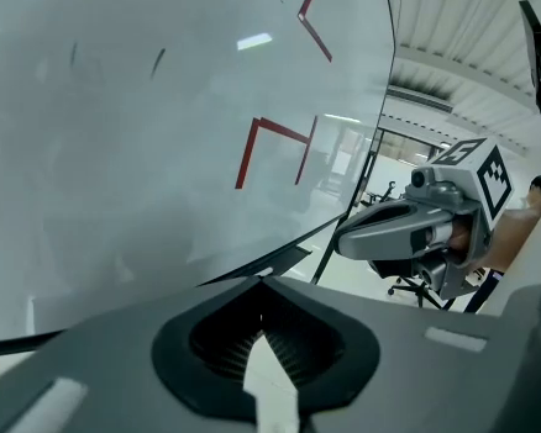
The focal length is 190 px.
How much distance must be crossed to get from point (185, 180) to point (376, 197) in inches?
205.11

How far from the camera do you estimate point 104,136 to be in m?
0.085

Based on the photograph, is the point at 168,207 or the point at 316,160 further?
the point at 316,160

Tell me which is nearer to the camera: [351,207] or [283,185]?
[283,185]

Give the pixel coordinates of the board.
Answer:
(111,98)

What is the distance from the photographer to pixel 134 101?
89 millimetres

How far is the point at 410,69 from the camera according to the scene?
2.100 metres

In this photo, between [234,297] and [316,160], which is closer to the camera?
[234,297]

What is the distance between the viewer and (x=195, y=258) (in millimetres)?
206

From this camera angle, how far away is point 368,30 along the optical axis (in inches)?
11.90

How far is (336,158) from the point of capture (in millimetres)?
446

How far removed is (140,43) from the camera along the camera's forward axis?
0.070 m

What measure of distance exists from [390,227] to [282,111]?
17.5cm

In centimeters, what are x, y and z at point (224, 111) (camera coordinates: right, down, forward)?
(-4.1, -9.3, 14.6)

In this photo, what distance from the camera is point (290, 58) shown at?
0.566 ft

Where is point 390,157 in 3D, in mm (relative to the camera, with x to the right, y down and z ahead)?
(3448, -1590, 4635)

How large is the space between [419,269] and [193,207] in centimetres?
25.7

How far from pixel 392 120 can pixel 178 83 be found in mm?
5746
